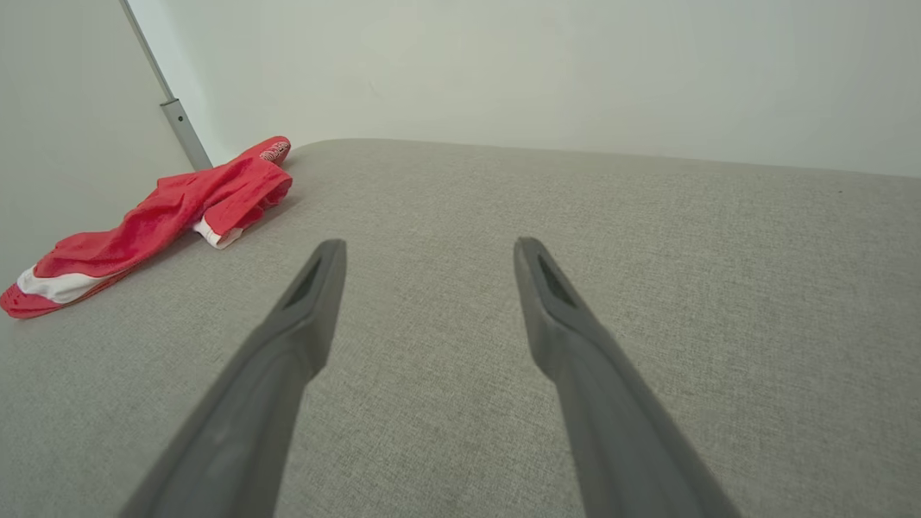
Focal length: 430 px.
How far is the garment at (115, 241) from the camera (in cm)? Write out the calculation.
Physical span: about 27.3 cm
Endpoints: (19, 277), (290, 177)
Span in the image = sqrt((290 - 19)^2 + (277 - 177)^2) = 289 px
Depth = focal length * physical span / span in the image = 430 * 27.3 / 289 = 40.6 cm
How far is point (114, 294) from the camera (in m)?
0.348
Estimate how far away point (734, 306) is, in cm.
20.2
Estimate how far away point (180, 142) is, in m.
1.007
